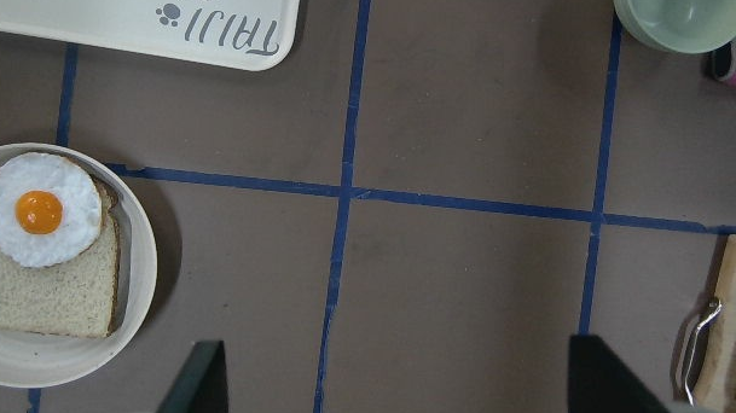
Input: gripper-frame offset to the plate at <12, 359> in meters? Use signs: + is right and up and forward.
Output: (-0.296, -0.153, +0.291)
